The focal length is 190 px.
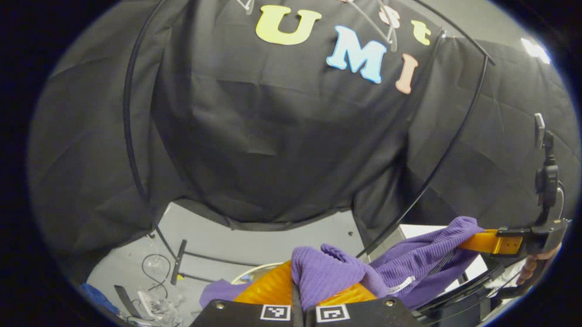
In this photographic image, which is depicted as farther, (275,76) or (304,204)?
(304,204)

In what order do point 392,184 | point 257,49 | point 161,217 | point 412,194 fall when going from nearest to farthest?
point 257,49 → point 161,217 → point 412,194 → point 392,184

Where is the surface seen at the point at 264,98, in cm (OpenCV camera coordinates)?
(-12.8, -35.5, 84.2)

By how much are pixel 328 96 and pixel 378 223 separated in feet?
3.767

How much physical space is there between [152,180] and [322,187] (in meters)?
1.048

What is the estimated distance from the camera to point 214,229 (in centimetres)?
99.1

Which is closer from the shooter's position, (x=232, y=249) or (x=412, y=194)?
(x=232, y=249)

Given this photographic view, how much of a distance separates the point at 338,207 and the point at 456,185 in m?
0.926

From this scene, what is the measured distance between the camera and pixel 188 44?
642 millimetres

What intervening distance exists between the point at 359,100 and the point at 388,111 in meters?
0.257

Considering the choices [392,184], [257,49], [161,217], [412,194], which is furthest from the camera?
[392,184]

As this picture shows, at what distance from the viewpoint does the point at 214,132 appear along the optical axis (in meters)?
0.871

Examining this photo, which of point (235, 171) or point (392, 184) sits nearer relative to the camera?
point (235, 171)

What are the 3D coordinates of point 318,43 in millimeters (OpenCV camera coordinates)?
(129, -698, 759)

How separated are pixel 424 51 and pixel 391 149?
89.7 centimetres

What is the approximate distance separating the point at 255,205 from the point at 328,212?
0.597 meters

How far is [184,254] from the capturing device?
0.763m

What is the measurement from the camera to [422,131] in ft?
3.358

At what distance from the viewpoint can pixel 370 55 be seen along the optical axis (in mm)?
803

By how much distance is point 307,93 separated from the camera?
2.803 ft

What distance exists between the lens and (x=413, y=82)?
92.4 centimetres

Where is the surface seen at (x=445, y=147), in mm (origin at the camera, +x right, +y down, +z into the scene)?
(954, -117, 858)

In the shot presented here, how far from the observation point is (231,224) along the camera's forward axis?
3.451ft
